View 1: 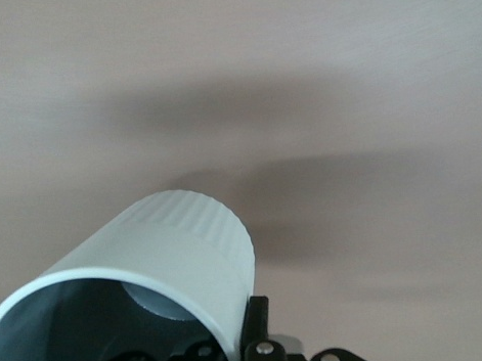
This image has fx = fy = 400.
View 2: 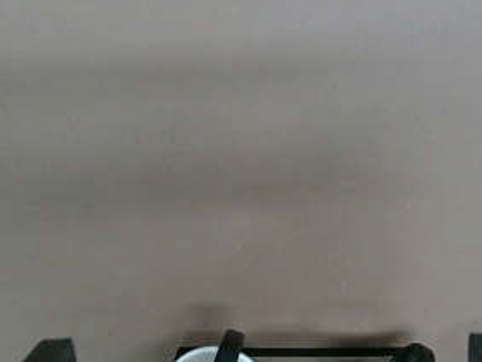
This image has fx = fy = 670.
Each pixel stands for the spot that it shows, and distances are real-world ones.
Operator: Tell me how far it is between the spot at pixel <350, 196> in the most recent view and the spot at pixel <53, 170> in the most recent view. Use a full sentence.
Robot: From the spot at pixel <350, 196> in the most recent view to the spot at pixel <53, 170> in the most recent view it is 0.268 metres.
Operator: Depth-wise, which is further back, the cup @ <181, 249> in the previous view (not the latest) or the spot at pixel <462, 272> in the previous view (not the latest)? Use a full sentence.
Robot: Of the cup @ <181, 249> in the previous view (not the latest) and the spot at pixel <462, 272> in the previous view (not the latest), the more distant from the viewpoint is the spot at pixel <462, 272> in the previous view (not the latest).
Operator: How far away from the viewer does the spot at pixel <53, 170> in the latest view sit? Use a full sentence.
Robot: The estimated depth of the spot at pixel <53, 170> in the latest view from the camera is 0.623 metres.
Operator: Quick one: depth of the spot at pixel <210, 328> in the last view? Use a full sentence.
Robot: Relative to the camera, the spot at pixel <210, 328> in the last view sits at a depth of 0.648 metres.
